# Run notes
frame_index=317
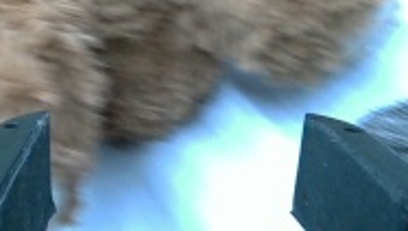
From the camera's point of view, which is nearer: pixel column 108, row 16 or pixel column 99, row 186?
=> Pixel column 108, row 16, by the look of it.
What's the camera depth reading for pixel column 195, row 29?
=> Looks like 20.6 centimeters.
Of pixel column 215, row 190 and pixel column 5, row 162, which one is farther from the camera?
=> Looks like pixel column 215, row 190.
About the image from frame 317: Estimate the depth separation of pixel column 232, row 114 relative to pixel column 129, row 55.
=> Pixel column 232, row 114 is farther by 3.2 centimeters.
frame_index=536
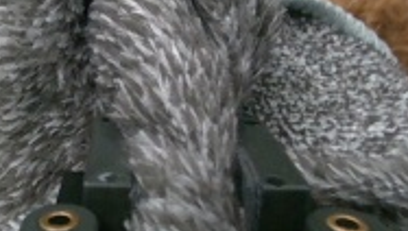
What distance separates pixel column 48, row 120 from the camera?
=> 9.8 centimeters from the camera.
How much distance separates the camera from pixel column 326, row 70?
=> Looks like 12.1 centimeters.
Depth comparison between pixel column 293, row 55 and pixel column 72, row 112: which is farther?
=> Pixel column 293, row 55, by depth.
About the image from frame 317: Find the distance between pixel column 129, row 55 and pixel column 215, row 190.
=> Best guess: 7.1 centimeters.
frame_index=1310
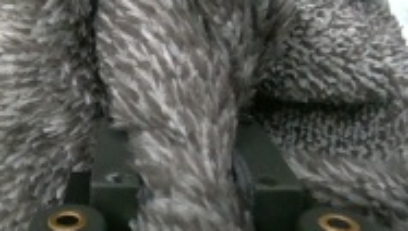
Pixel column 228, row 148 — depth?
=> Somewhere near 8.4 centimeters.
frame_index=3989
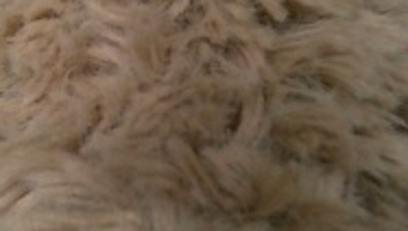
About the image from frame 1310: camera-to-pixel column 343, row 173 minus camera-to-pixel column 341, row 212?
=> It's 2.0 centimeters deeper.
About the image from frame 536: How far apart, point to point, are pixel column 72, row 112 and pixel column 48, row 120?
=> About 0.5 centimeters.
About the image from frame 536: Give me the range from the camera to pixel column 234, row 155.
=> Maybe 8.8 centimeters.
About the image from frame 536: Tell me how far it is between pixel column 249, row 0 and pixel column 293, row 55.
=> Around 2.8 centimeters.
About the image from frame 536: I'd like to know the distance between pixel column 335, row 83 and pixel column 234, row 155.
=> Looks like 4.4 centimeters.
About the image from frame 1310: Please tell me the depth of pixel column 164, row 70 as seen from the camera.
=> The depth is 8.3 centimeters.
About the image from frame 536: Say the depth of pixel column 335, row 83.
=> Somewhere near 12.0 centimeters.
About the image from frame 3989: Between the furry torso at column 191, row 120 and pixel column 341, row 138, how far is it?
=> Straight line: 2.2 centimeters.
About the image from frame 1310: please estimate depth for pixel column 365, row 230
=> 7.0 centimeters or so.
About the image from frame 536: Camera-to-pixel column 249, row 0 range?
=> I'd say 9.7 centimeters.
